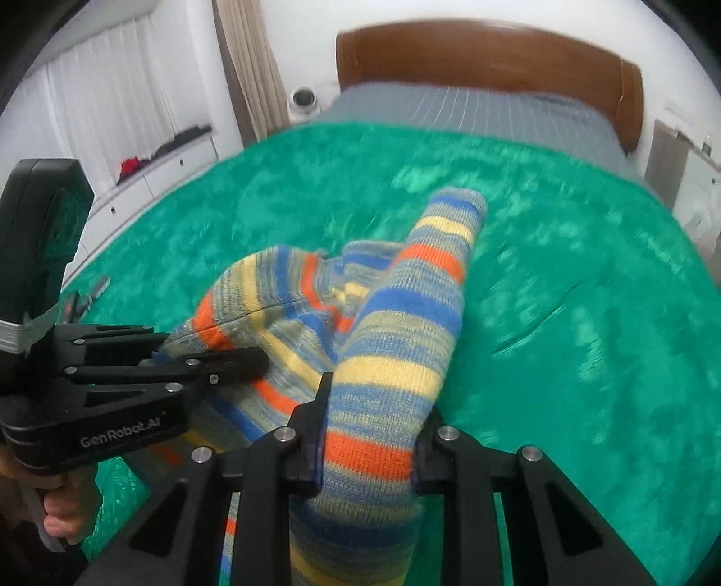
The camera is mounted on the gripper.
1. Can you see the green blanket? (Y/N)
Y
